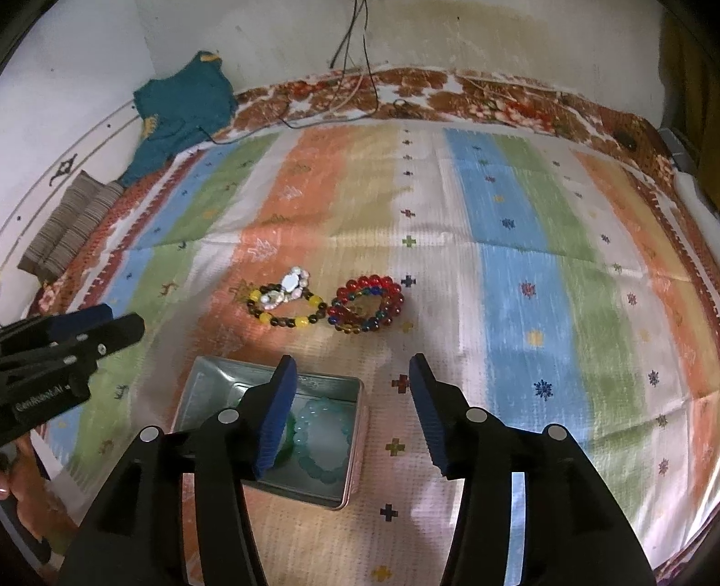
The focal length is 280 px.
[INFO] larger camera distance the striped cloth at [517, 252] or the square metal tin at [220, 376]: the striped cloth
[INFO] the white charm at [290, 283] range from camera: 12.1 inches
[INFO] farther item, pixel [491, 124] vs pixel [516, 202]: pixel [491, 124]
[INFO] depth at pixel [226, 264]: 13.6 inches
